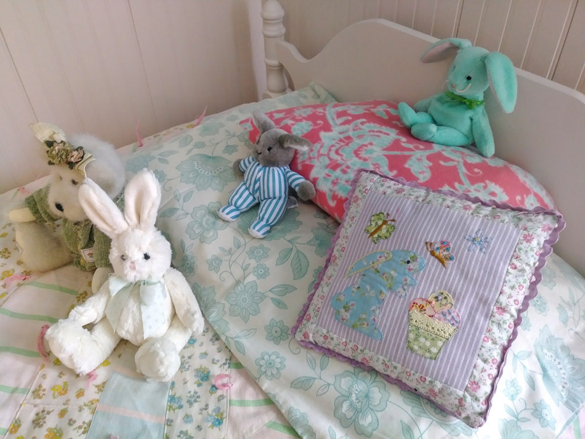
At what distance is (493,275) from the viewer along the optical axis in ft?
2.53

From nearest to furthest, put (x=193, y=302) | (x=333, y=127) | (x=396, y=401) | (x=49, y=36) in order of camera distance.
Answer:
(x=396, y=401) → (x=193, y=302) → (x=333, y=127) → (x=49, y=36)

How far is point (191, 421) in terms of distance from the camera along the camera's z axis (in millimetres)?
820

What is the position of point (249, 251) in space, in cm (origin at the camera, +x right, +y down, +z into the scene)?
(-10, 7, 104)

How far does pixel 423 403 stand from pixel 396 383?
2.0 inches

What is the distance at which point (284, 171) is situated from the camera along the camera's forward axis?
1122 mm

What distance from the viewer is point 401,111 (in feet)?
3.76

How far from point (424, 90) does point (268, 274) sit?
2.15ft

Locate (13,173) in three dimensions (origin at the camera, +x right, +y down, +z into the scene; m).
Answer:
(-0.95, -0.16, 1.57)

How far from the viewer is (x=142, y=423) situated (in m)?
0.82

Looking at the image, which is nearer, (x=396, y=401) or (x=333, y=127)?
(x=396, y=401)

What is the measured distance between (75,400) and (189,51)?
4.31 feet

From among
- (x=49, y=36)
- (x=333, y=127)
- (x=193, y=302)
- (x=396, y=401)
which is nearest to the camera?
(x=396, y=401)

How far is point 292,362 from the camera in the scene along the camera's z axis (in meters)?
0.86

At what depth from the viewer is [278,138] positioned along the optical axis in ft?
3.63

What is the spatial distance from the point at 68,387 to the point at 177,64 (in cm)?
124

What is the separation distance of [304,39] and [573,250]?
1.16 metres

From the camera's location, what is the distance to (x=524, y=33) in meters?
1.05

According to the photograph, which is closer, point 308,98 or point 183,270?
point 183,270

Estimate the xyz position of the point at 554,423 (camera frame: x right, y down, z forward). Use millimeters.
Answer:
(443, 345, 781)

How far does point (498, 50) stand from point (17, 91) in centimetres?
140

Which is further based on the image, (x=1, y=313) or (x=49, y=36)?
(x=49, y=36)

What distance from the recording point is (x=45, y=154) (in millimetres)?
1016
